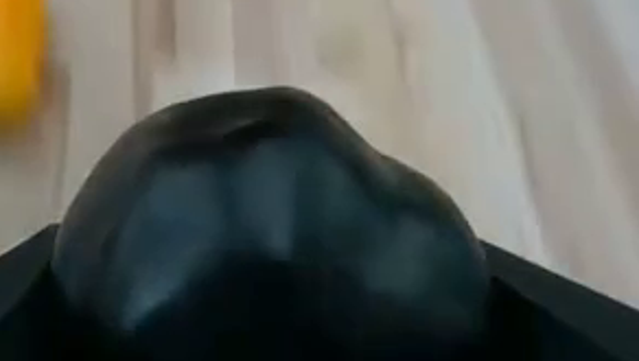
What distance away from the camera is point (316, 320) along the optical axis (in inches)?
2.98

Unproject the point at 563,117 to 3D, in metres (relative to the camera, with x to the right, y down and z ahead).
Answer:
(0.119, -0.033, 0.379)

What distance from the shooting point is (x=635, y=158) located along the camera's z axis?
1.214 feet

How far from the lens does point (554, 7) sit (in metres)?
0.416

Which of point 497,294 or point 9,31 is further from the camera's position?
point 9,31

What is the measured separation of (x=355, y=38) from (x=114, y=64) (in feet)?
0.431

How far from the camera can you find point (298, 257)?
75mm

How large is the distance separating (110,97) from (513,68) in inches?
8.33

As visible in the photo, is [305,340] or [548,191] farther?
[548,191]

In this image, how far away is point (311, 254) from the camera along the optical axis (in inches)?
2.97

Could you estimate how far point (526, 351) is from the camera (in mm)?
89

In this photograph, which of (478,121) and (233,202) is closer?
(233,202)

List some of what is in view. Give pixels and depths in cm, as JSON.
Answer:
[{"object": "black ball", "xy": [268, 298], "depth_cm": 7.5}]

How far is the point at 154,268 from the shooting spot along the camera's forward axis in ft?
0.247

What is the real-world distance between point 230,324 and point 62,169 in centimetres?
28.3

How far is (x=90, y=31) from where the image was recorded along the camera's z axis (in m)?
0.375

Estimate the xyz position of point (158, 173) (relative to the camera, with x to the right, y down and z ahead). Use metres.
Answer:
(-0.019, -0.001, 0.080)
